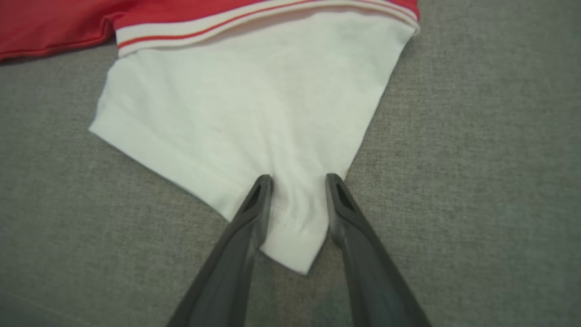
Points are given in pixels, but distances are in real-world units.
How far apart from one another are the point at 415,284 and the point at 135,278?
108mm

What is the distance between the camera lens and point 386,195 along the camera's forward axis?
0.089 m

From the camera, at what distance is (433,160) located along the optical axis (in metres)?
0.091

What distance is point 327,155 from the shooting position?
102mm

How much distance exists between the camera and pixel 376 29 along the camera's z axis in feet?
0.368

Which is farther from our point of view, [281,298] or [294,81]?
[294,81]

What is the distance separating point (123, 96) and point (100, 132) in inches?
0.88

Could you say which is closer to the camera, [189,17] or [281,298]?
[281,298]

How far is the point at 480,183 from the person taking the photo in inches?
3.38

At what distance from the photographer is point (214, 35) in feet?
0.394

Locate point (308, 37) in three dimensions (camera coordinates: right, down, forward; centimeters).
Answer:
(1.0, -6.6, 11.9)

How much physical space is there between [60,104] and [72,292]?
0.333 feet

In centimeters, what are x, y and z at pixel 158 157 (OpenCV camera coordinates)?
(-6.4, -0.2, 10.8)

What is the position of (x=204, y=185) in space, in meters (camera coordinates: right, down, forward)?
(-0.039, 0.011, 0.103)

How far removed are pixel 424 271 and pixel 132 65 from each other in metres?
0.164

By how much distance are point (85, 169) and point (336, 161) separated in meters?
0.122

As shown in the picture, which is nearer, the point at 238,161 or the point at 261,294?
the point at 261,294

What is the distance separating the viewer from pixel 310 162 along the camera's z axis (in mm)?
103

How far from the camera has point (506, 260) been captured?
7.7cm

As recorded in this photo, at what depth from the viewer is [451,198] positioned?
0.281ft

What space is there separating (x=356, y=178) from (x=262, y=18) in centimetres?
9.8
